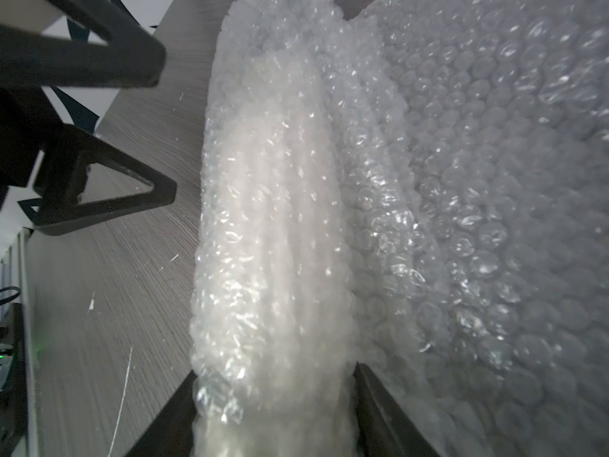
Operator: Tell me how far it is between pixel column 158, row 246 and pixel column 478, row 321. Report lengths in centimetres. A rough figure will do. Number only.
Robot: 24
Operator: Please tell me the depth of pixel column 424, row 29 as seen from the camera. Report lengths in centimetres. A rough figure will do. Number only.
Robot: 15
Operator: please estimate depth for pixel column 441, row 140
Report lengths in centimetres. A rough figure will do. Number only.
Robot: 12
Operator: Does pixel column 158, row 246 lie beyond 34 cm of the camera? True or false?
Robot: false
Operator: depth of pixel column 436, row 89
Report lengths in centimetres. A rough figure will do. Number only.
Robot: 13
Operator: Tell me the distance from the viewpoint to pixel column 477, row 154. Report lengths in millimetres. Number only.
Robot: 113
